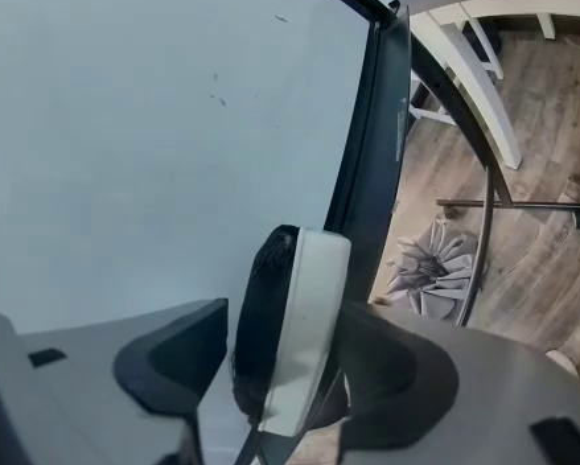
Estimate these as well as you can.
3D distance between the eraser seen at (301, 313) and pixel (441, 252):
0.734 m
the eraser seen at (301, 313) distance to camera:
0.074 m
the whiteboard seen at (124, 115) to pixel (407, 56) dist:
0.204 m
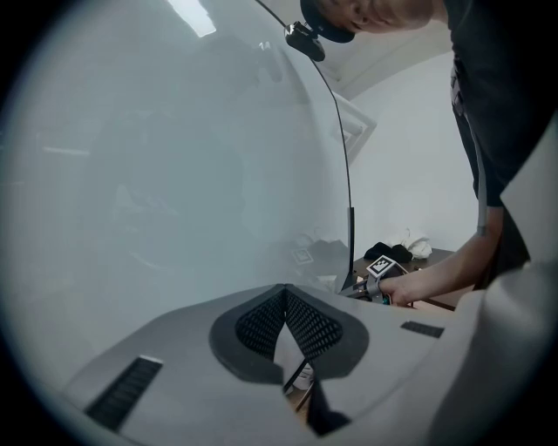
3D distance between pixel (397, 278) and pixel (371, 266):
0.088 m
pixel (400, 208) distance to camera:
1.054 m
pixel (381, 153) to pixel (400, 208) dist:
0.630 m
